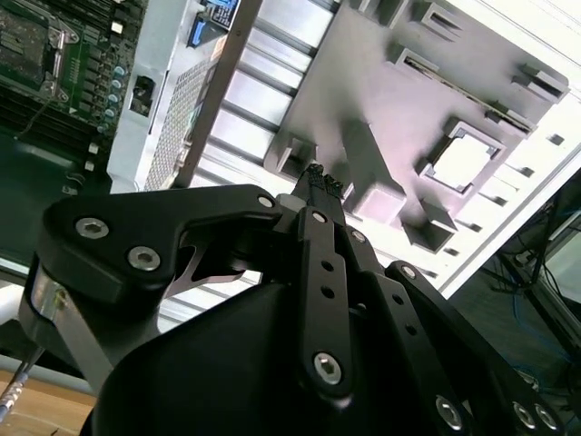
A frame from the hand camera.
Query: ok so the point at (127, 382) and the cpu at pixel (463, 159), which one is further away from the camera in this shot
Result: The cpu at pixel (463, 159).
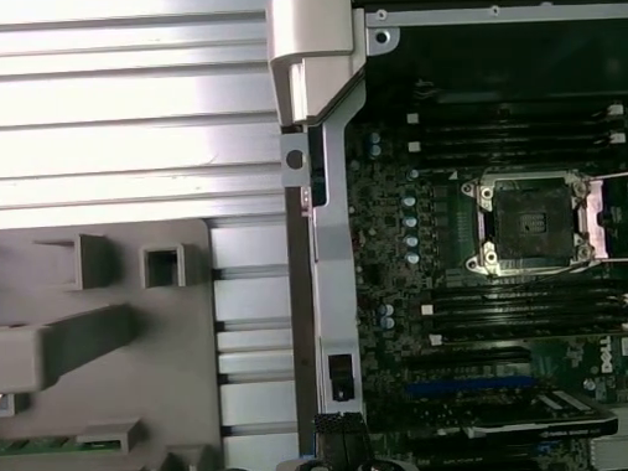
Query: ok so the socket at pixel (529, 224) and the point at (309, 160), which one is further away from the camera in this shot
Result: The socket at pixel (529, 224).
